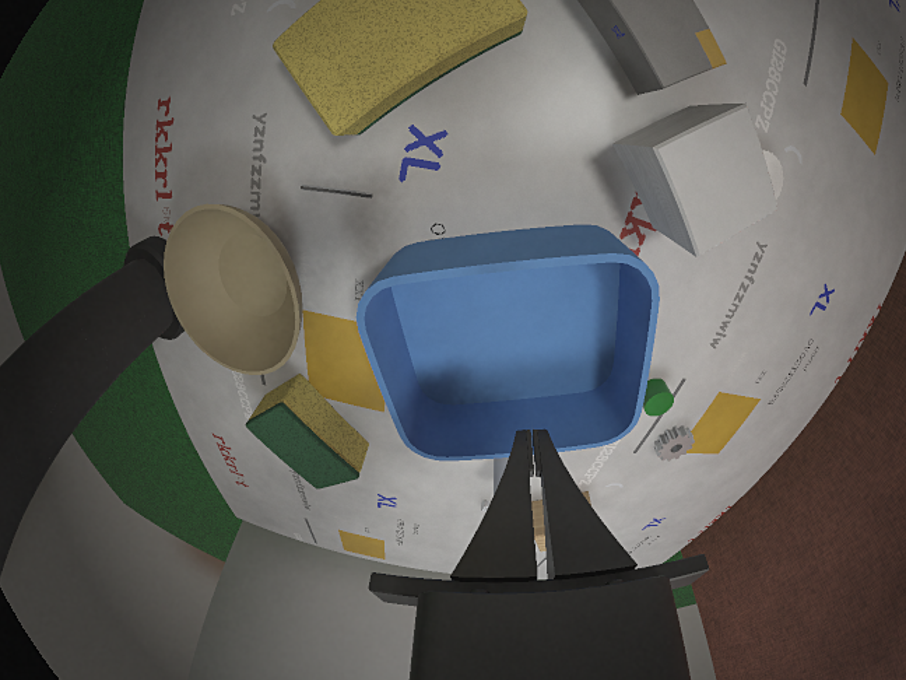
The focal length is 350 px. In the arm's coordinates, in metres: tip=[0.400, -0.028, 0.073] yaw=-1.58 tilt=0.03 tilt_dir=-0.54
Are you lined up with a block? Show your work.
Block: pixel (699, 174)
Going straight down, the gripper lands at: (517, 311)
Offset right in the picture ≈ 0.077 m
Offset up in the picture ≈ 0.095 m
Picture right, in the arm's axes = (cos(yaw), sin(yaw)) = (cos(-1.58), sin(-1.58)) = (-0.009, -1.000)
Picture up, in the arm's axes = (-sin(yaw), cos(yaw)) = (1.000, -0.009)
Move = offset right × picture right + offset up × picture up = 0.077 × (-0.009, -1.000) + 0.095 × (1.000, -0.009) = (0.094, -0.078) m
New position = tip + move = (0.400, -0.028) + (0.094, -0.078) = (0.494, -0.106) m
Distance to move = √(0.094² + (-0.078)²) = 0.122 m
Lined up (within 0.02 m)? 0.122 ≥ 0.02, so no
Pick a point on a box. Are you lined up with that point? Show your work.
Box: pixel (642, 17)
Going straight down, the gripper lands at: (517, 311)
Offset right in the picture ≈ 0.057 m
Offset up in the picture ≈ 0.170 m
Picture right, in the arm's axes = (cos(yaw), sin(yaw)) = (cos(-1.58), sin(-1.58)) = (-0.009, -1.000)
Picture up, in the arm's axes = (-sin(yaw), cos(yaw)) = (1.000, -0.009)
Move = offset right × picture right + offset up × picture up = 0.057 × (-0.009, -1.000) + 0.170 × (1.000, -0.009) = (0.169, -0.059) m
New position = tip + move = (0.400, -0.028) + (0.169, -0.059) = (0.569, -0.087) m
Distance to move = √(0.169² + (-0.059)²) = 0.179 m
Lined up (within 0.02 m)? 0.179 ≥ 0.02, so no
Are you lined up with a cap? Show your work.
Cap: pixel (657, 398)
Going straight down, the gripper lands at: (517, 311)
Offset right in the picture ≈ 0.107 m
Offset up in the picture ≈ -0.067 m
Picture right, in the arm's axes = (cos(yaw), sin(yaw)) = (cos(-1.58), sin(-1.58)) = (-0.009, -1.000)
Picture up, in the arm's axes = (-sin(yaw), cos(yaw)) = (1.000, -0.009)
Move = offset right × picture right + offset up × picture up = 0.107 × (-0.009, -1.000) + (-0.067) × (1.000, -0.009) = (-0.068, -0.106) m
New position = tip + move = (0.400, -0.028) + (-0.068, -0.106) = (0.332, -0.134) m
Distance to move = √((-0.068)² + (-0.106)²) = 0.126 m
Lined up (within 0.02 m)? 0.126 ≥ 0.02, so no
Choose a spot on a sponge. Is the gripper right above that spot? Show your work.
Sponge: pixel (396, 34)
Going straight down, the gripper lands at: (517, 311)
Offset right in the picture ≈ -0.053 m
Offset up in the picture ≈ 0.159 m
Picture right, in the arm's axes = (cos(yaw), sin(yaw)) = (cos(-1.58), sin(-1.58)) = (-0.009, -1.000)
Picture up, in the arm's axes = (-sin(yaw), cos(yaw)) = (1.000, -0.009)
Move = offset right × picture right + offset up × picture up = -0.053 × (-0.009, -1.000) + 0.159 × (1.000, -0.009) = (0.159, 0.052) m
New position = tip + move = (0.400, -0.028) + (0.159, 0.052) = (0.559, 0.024) m
Distance to move = √(0.159² + 0.052²) = 0.167 m
Lined up (within 0.02 m)? 0.167 ≥ 0.02, so no
